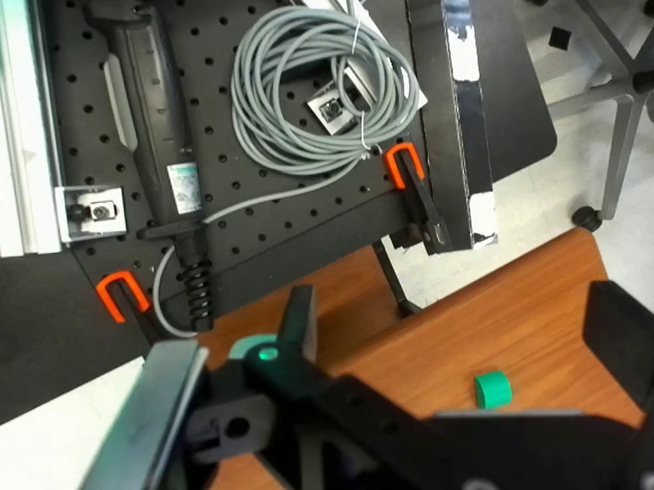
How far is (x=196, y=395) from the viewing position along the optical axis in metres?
0.104

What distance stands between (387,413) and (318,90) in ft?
1.334

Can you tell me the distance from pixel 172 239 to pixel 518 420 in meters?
0.377

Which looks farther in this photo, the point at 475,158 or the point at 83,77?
the point at 475,158

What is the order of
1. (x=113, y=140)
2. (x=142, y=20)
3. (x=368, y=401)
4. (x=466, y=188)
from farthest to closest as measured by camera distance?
(x=466, y=188) > (x=113, y=140) > (x=142, y=20) > (x=368, y=401)

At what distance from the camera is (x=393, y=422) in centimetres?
8.5

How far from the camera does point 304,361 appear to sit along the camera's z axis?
0.112m

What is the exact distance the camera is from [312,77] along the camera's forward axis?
0.454 meters

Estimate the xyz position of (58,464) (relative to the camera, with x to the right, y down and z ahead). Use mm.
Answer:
(-607, 501, 1192)

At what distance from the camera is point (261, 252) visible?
46.7 centimetres

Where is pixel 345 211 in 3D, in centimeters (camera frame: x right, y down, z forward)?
(1.8, -3.2, 47.9)

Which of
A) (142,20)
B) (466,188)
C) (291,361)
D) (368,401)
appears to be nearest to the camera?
(368,401)

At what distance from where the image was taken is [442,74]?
1.545ft

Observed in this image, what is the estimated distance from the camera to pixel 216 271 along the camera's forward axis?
45.9 centimetres

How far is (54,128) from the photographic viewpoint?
411 millimetres

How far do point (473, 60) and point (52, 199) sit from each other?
391mm

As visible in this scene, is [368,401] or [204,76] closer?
[368,401]

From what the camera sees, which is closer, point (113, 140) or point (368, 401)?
point (368, 401)

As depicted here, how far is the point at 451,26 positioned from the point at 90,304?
412 millimetres

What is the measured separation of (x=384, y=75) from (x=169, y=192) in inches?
7.94

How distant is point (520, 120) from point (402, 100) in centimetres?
16.4

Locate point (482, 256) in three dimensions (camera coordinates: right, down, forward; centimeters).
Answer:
(45.1, 3.3, 141.7)

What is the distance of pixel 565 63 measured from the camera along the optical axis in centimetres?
141.9
